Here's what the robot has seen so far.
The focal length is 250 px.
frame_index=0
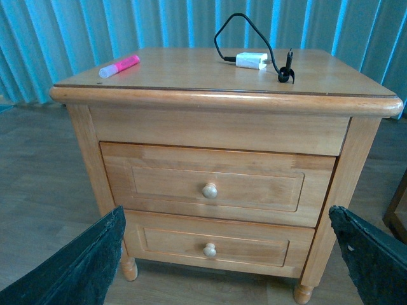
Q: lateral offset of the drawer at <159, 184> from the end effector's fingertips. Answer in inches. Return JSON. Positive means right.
{"right_in": -3.4}

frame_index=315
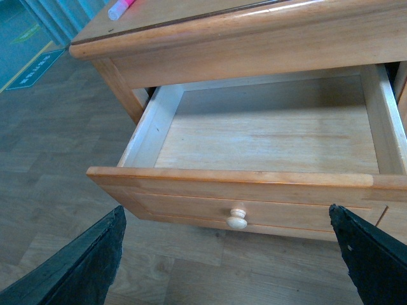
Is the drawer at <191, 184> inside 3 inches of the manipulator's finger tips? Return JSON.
{"value": false}

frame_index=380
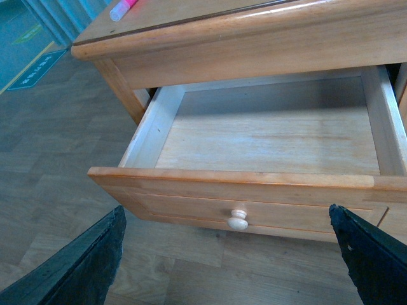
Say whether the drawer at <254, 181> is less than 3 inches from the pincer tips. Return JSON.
{"value": false}

